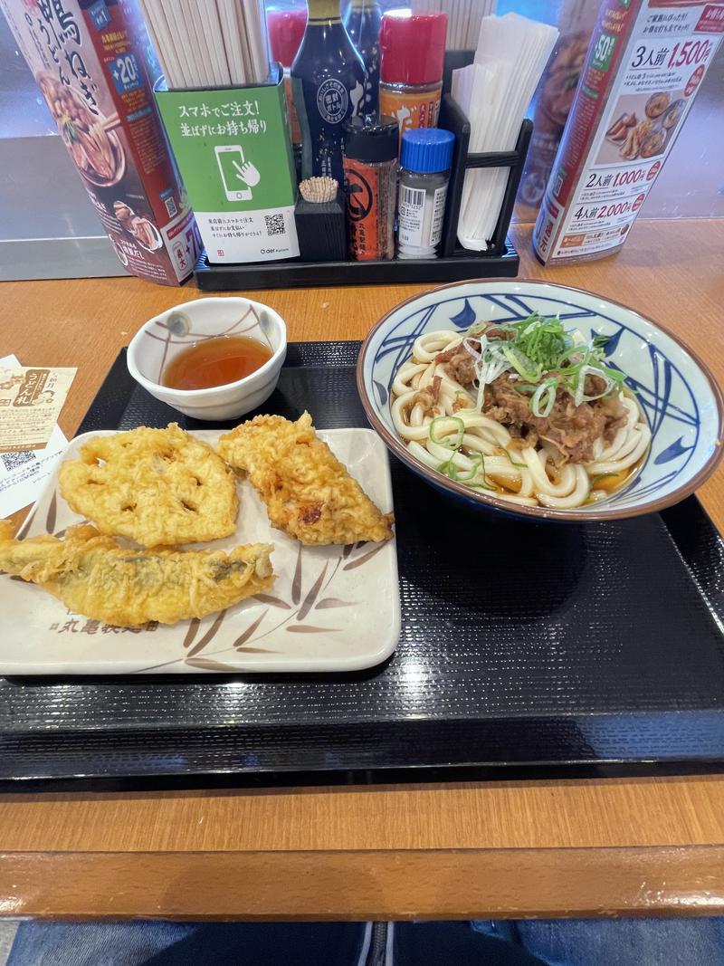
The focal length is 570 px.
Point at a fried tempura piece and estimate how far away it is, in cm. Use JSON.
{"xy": [153, 487], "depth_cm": 29.6}
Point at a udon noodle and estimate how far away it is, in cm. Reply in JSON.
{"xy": [520, 414], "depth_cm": 30.2}
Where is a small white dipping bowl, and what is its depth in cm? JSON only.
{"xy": [200, 329], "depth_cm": 36.5}
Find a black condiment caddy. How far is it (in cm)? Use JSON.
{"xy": [400, 268], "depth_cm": 44.9}
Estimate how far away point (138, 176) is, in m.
0.401
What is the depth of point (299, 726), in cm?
24.4
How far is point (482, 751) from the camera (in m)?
0.239
